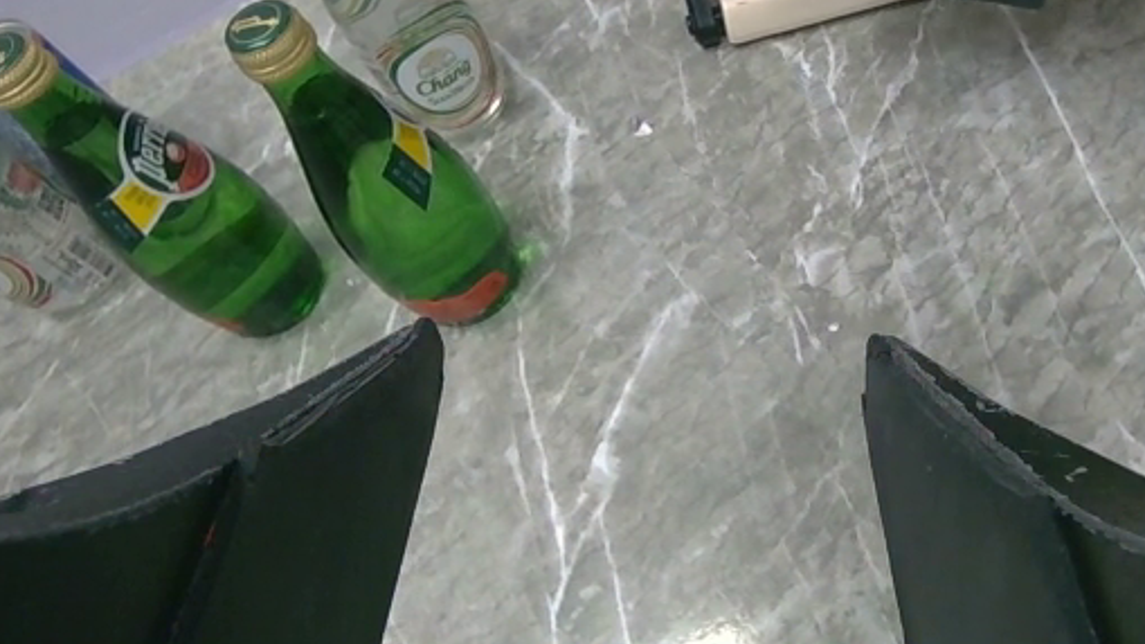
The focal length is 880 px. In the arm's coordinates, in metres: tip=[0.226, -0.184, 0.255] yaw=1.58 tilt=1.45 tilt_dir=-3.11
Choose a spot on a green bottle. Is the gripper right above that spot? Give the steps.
Green bottle: pixel (185, 217)
Where the gripper would land: (771, 617)
Offset right in the image: about -0.246 m
Offset up in the image: about 0.151 m
Image right, in the arm's axes = (cos(yaw), sin(yaw)) = (cos(1.58), sin(1.58)) = (-0.009, 1.000)
Image up, in the arm's axes = (-sin(yaw), cos(yaw)) = (-1.000, -0.009)
Move = offset right * image right + offset up * image up = -0.246 * (-0.009, 1.000) + 0.151 * (-1.000, -0.009) = (-0.149, -0.247) m
Goal = tip + move = (0.226, -0.184) + (-0.149, -0.247) = (0.077, -0.431) m
Length of the move = sqrt((-0.149)^2 + (-0.247)^2) = 0.288 m
Lined up (within 0.02 m)? 0.288 >= 0.02, so no
